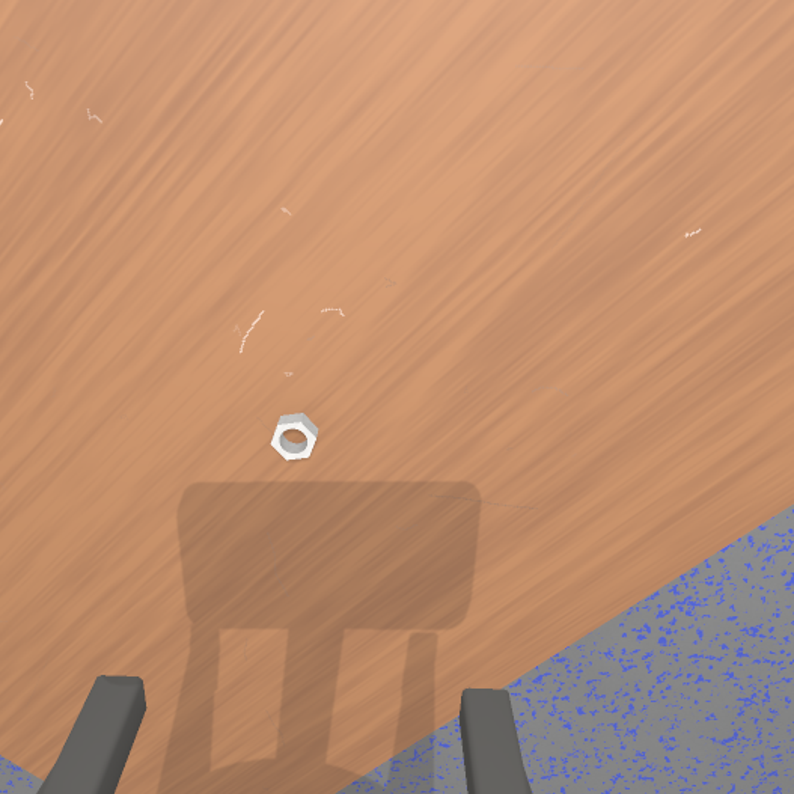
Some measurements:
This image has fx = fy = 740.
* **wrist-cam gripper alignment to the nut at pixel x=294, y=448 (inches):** left: 0.3, up: 0.5
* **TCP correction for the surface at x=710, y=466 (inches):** right: 3.6, up: 0.3
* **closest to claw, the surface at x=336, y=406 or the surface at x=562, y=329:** surface at x=336, y=406
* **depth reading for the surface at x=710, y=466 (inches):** 7.1
